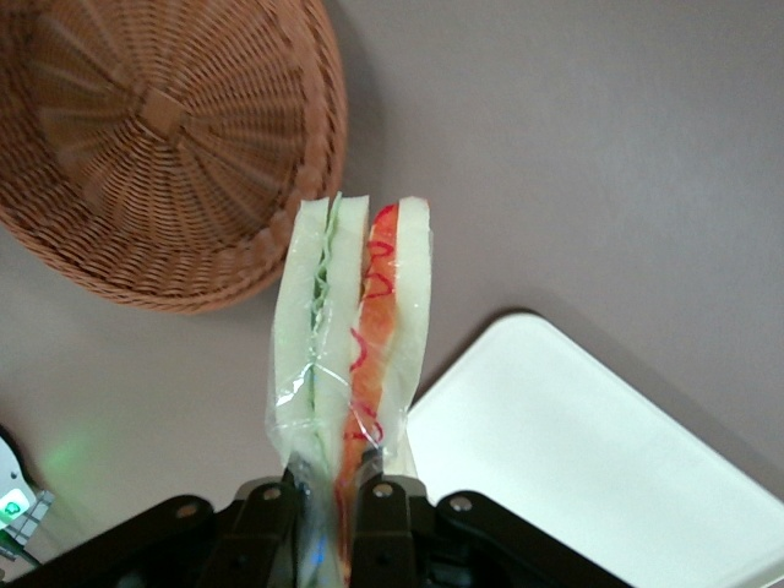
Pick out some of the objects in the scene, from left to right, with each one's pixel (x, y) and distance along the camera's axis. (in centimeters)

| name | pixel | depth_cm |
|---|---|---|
| brown wicker basket | [156, 154] | 36.3 |
| white tray | [526, 419] | 42.6 |

